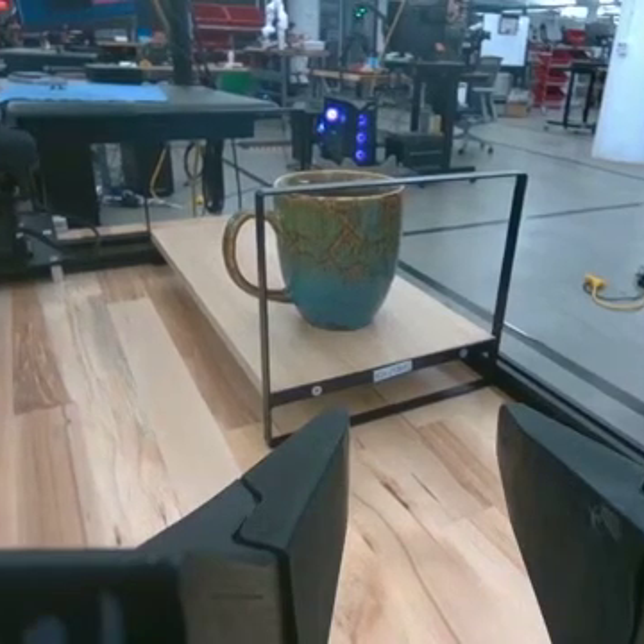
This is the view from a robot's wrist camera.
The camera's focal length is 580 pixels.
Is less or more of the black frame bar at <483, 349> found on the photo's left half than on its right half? less
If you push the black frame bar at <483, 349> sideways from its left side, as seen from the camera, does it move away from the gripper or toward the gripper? away from the gripper
